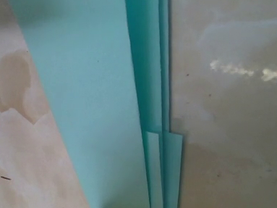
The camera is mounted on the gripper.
**Question:** what depth is the surface at (61, 180) at
**Answer:** 0.103 m

**Question:** what's the real distance the surface at (68, 48) to the turquoise paper plane @ (88, 92)
**Answer:** 0.016 m

**Question:** how far away is the surface at (199, 71) from the camera in this shot
**Answer:** 0.069 m

